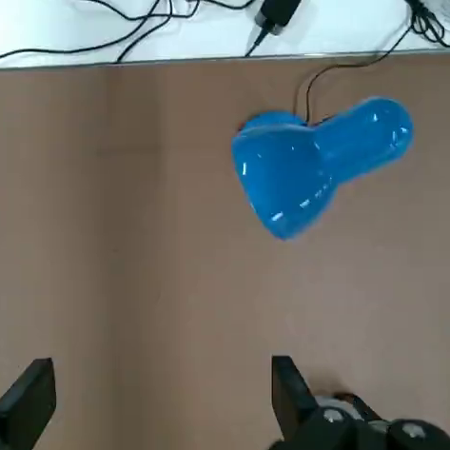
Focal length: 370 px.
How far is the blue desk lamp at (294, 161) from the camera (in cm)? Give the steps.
Real size ≈ 12.2 cm
Opposite edges: (249, 196), (378, 98)
Apparent size = √((378 - 249)² + (196 - 98)²) = 162 px
Distance = focal length × real size / apparent size = 370 × 12.2 / 162 = 27.9 cm
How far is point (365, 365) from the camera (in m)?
0.629
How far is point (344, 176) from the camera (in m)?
0.299
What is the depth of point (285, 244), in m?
0.619
